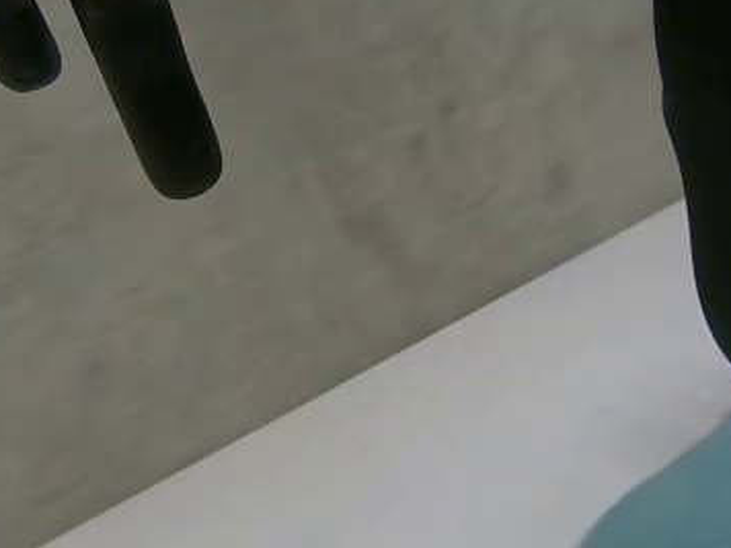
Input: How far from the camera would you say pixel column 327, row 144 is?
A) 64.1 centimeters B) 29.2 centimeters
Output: A) 64.1 centimeters
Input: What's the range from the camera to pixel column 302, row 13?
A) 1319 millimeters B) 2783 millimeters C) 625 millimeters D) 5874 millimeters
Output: C) 625 millimeters
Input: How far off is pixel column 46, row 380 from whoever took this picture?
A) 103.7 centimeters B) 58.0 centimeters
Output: B) 58.0 centimeters
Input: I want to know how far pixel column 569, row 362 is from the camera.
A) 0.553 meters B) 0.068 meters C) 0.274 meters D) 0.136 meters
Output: A) 0.553 meters
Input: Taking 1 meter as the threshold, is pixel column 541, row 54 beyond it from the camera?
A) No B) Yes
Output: A) No
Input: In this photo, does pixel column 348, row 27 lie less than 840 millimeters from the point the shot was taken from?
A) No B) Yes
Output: B) Yes
